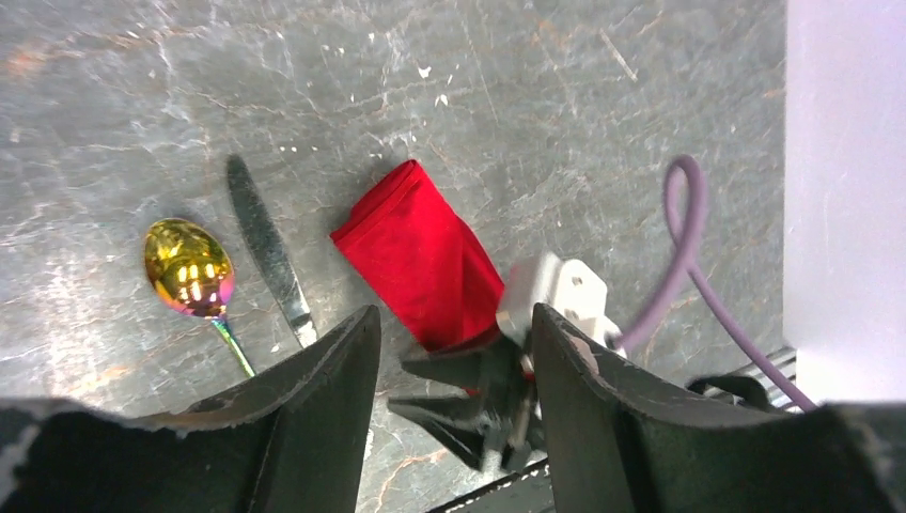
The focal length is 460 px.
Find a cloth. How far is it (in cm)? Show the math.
Position in the image: (407, 243)
Endpoints: (380, 297), (468, 228)
Span in the image = sqrt((468 - 380)^2 + (297 - 228)^2) = 112 px
Physical span ≈ 8.4 cm
Depth = focal length * physical span / span in the image = 460 * 8.4 / 112 = 34.5 cm
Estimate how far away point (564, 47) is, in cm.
42.8
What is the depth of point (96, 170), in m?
0.249
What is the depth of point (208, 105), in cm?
27.6
